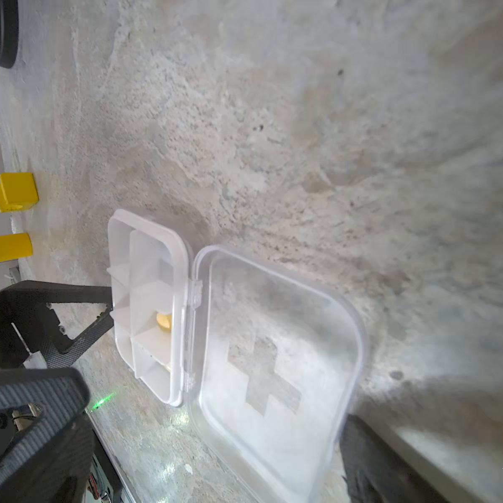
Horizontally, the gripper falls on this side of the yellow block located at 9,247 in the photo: right
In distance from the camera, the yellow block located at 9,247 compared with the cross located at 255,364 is farther.
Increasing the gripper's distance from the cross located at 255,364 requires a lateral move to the left.
